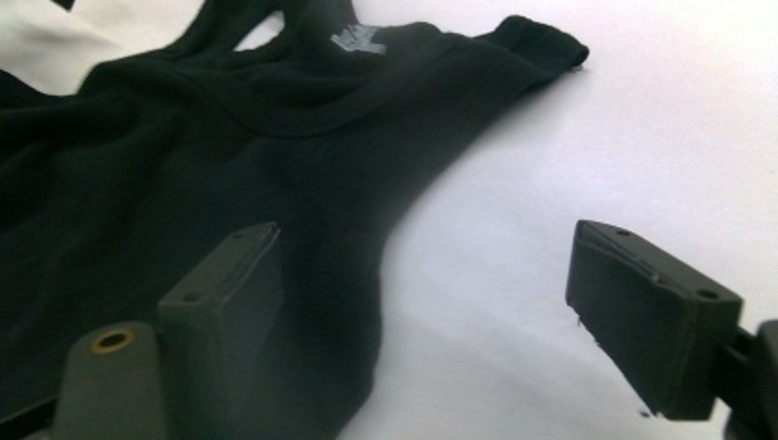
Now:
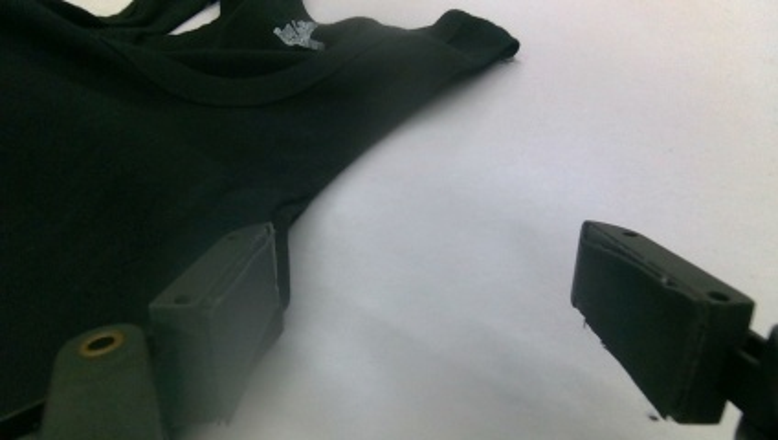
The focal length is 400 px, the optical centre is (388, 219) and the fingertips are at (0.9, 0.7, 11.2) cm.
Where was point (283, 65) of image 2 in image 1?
[349, 89]
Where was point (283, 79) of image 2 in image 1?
[349, 104]
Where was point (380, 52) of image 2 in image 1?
[444, 66]
